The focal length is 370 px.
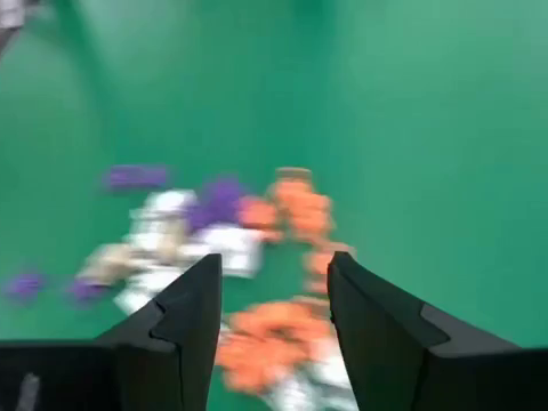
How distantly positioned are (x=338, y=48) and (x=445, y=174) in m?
0.166

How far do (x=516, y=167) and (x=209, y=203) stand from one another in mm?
229

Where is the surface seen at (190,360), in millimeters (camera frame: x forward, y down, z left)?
(67, 28, 15)

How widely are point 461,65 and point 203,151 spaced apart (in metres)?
0.248

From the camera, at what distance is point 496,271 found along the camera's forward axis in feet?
0.812

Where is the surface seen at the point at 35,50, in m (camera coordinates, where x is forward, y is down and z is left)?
(0.385, -0.171, 0.262)

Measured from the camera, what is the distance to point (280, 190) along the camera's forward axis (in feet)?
0.913

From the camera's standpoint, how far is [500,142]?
30.5cm

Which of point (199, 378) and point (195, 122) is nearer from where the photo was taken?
point (199, 378)

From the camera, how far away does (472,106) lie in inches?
12.84

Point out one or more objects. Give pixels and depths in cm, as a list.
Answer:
- trinkets (232, 248): 24.3 cm

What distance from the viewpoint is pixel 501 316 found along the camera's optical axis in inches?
9.15

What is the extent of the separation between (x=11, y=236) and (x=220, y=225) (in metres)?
0.158

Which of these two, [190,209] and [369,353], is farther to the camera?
[190,209]

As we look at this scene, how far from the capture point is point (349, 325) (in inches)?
3.52

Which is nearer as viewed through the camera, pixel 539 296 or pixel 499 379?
pixel 499 379

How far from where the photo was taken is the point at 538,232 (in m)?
0.263

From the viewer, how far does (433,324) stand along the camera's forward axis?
2.69 inches
